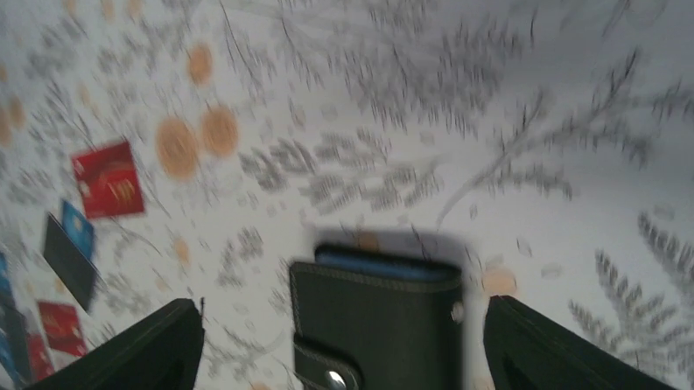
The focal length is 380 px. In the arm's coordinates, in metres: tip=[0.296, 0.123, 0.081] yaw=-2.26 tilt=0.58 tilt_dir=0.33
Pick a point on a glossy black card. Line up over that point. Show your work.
Glossy black card: at (73, 268)
Spot straight below the gripper: (435, 240)
Gap right in the picture ≈ -0.322 m
Gap up in the picture ≈ -0.071 m
Picture right, in the arm's axes = (cos(yaw), sin(yaw)) = (cos(-2.26), sin(-2.26)) = (-0.636, -0.772)
Picture up, in the arm's axes = (-sin(yaw), cos(yaw)) = (0.772, -0.636)
Move = gap right * picture right + gap up * picture up = -0.322 * (-0.636, -0.772) + (-0.071) * (0.772, -0.636) = (0.150, 0.294) m
Target = tip + move = (0.296, 0.123) + (0.150, 0.294) = (0.446, 0.417) m
Distance to move = sqrt(0.150^2 + 0.294^2) = 0.330 m
Lined up before moving (within 0.02 m)? 0.330 >= 0.02, so no
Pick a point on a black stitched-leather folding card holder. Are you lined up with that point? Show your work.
Black stitched-leather folding card holder: at (377, 335)
Spot straight below the gripper: (435, 240)
Gap right in the picture ≈ -0.019 m
Gap up in the picture ≈ -0.039 m
Picture right, in the arm's axes = (cos(yaw), sin(yaw)) = (cos(-2.26), sin(-2.26)) = (-0.636, -0.772)
Picture up, in the arm's axes = (-sin(yaw), cos(yaw)) = (0.772, -0.636)
Move = gap right * picture right + gap up * picture up = -0.019 * (-0.636, -0.772) + (-0.039) * (0.772, -0.636) = (-0.018, 0.039) m
Target = tip + move = (0.296, 0.123) + (-0.018, 0.039) = (0.278, 0.162) m
Distance to move = sqrt((-0.018)^2 + 0.039^2) = 0.043 m
Lined up (within 0.02 m)? 0.043 >= 0.02, so no
